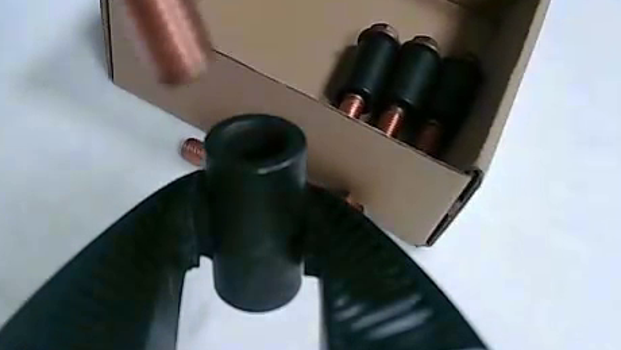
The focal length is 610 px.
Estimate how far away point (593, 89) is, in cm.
31.1
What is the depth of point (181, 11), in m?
0.08
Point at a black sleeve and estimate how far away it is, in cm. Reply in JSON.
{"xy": [255, 202], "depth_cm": 11.5}
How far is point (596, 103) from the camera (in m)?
0.31
